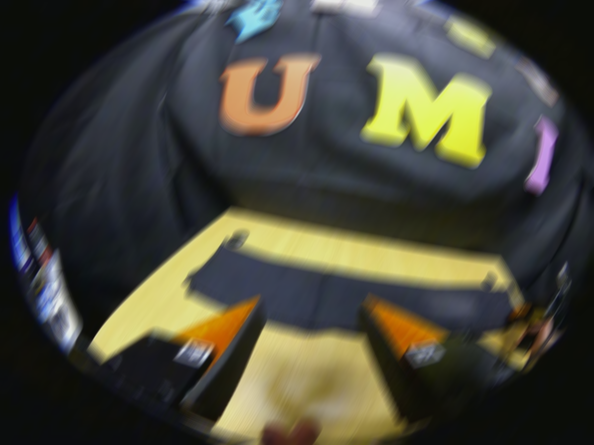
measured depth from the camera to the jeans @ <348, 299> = 0.385 metres
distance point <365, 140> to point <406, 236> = 0.368 metres
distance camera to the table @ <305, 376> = 0.227 metres
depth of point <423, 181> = 0.444 metres
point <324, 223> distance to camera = 0.640 metres
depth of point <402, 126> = 0.388 metres
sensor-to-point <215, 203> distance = 0.732 metres
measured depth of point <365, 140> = 0.443 metres
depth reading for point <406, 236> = 0.572 metres
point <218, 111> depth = 0.504 metres
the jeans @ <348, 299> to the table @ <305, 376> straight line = 0.211 metres
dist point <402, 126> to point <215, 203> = 0.698 metres
